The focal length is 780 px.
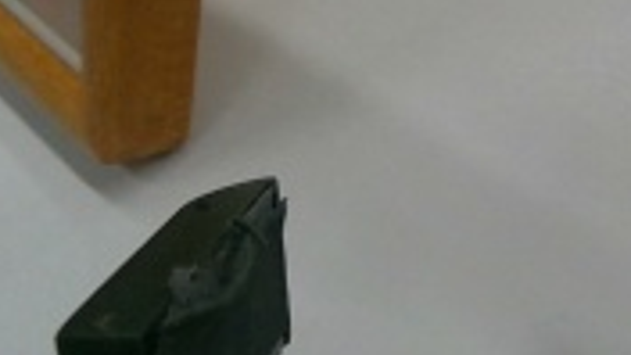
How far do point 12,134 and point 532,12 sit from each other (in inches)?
5.32

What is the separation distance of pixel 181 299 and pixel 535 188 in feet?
0.358

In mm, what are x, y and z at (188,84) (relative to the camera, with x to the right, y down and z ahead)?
(-27, -21, 187)

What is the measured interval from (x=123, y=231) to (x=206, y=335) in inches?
4.38

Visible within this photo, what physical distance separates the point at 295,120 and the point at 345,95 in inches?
0.55

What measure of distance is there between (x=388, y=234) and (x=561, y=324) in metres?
0.042

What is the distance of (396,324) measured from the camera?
153mm

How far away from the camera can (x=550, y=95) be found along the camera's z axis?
0.183 metres

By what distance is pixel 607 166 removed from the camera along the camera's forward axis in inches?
6.52

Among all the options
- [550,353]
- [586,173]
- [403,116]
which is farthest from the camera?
[403,116]

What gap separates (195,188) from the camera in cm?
18.8

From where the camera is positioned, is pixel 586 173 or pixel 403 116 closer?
pixel 586 173

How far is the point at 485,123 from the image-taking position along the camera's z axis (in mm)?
182

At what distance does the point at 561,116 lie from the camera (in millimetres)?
178

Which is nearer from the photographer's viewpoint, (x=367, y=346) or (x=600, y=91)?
(x=367, y=346)

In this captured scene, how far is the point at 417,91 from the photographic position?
19.3 cm

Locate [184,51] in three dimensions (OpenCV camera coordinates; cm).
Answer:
(-2.7, -2.8, 18.2)

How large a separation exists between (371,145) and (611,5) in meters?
0.077

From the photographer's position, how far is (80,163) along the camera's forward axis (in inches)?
7.90

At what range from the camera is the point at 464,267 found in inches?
6.22

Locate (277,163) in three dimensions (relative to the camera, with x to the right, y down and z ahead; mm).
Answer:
(-8, -3, 187)

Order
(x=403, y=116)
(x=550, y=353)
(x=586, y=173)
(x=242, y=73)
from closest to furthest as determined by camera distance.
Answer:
(x=550, y=353) < (x=586, y=173) < (x=403, y=116) < (x=242, y=73)

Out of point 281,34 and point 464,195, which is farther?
point 281,34
